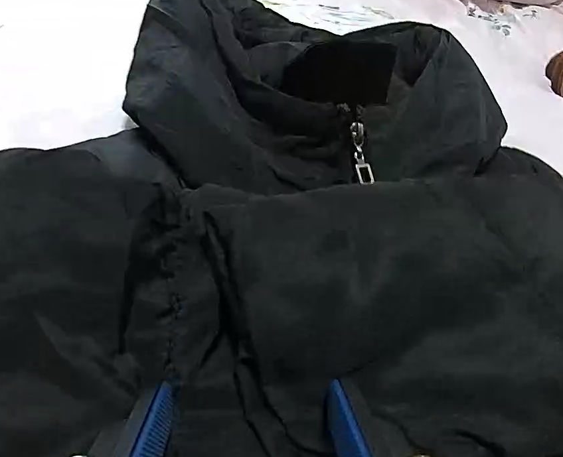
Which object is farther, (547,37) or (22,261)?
(547,37)

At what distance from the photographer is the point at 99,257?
11.3 centimetres

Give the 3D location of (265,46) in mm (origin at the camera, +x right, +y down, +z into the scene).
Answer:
(-9, -126, 263)

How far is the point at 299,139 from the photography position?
0.215 meters

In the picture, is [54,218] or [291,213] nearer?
[54,218]

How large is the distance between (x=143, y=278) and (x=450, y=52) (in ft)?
0.935

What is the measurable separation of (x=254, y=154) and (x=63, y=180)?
10.2 centimetres

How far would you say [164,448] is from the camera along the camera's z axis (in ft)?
0.290

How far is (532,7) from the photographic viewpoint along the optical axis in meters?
0.862

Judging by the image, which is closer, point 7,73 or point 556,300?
point 556,300

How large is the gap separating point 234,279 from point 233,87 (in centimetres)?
14.4

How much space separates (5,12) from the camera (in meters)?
0.435

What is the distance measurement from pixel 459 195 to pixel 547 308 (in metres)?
0.054

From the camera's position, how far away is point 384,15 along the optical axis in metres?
0.674

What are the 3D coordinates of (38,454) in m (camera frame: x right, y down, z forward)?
(-0.060, 0.055, 0.076)

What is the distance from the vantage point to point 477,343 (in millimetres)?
116

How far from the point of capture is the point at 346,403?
3.65 inches

